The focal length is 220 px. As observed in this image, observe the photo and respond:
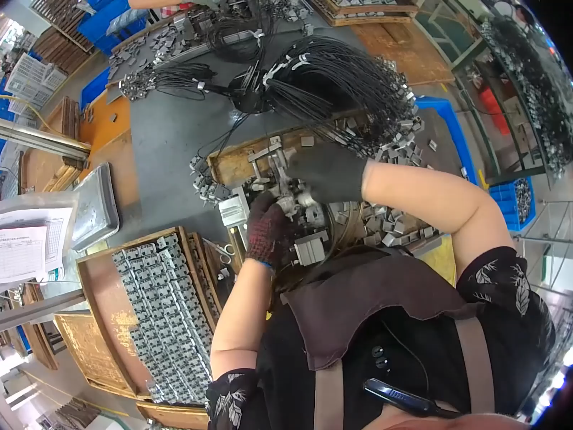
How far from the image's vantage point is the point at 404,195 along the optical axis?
274mm

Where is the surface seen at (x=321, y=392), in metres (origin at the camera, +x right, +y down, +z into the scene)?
(0.039, 0.169, 0.159)

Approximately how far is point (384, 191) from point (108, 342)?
841 mm

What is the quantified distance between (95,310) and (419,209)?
2.817 feet

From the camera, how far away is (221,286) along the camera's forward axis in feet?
1.766

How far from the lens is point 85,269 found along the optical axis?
0.447 m

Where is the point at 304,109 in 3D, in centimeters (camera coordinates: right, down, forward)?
(4.2, -22.7, 43.8)

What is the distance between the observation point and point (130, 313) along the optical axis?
1.491ft

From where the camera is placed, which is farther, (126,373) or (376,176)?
(126,373)

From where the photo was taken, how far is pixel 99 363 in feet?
1.863

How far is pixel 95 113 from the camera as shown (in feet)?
1.973

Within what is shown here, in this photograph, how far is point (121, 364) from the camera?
0.437 m

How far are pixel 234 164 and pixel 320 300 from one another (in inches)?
16.66

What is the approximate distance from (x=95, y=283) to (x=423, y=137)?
113.8 cm

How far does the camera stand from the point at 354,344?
0.587ft

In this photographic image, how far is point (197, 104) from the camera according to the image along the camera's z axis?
1.833 ft

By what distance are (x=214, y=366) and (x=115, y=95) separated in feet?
3.137

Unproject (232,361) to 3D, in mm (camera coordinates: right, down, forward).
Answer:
(-84, 241, 294)

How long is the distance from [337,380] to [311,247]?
0.329 m
